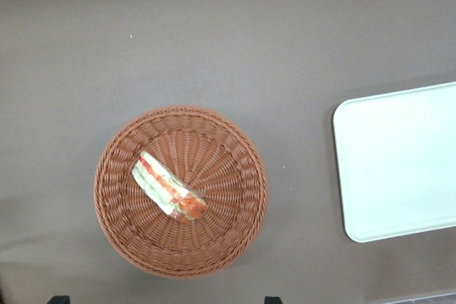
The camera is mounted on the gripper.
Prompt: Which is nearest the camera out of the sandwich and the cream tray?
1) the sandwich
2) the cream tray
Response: 1

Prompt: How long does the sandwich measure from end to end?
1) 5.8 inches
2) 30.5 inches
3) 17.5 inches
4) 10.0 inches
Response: 1

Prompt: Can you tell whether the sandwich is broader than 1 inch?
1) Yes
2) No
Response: 1

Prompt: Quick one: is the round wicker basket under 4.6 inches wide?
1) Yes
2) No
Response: 2

